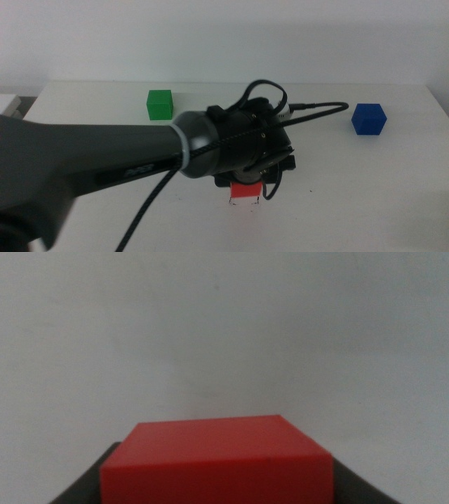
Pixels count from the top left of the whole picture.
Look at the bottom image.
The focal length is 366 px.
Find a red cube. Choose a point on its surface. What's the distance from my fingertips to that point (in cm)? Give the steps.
Where the fingertips would meet: at (218, 464), depth ≈ 11.9 cm
Red cube: at (215, 468), depth ≈ 9.6 cm
Forward = object depth − fingertip depth = 9.6 − 11.9 = -2.3 cm
Right of the fingertips ≈ -0.2 cm
Down from the fingertips ≈ -0.5 cm
Distance = √(forward² + right² + down²) = √((-2.3)² + (-0.2)² + (-0.5)²) = 2.4 cm
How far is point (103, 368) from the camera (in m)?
0.18
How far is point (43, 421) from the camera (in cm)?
17.8
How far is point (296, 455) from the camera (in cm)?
10.0
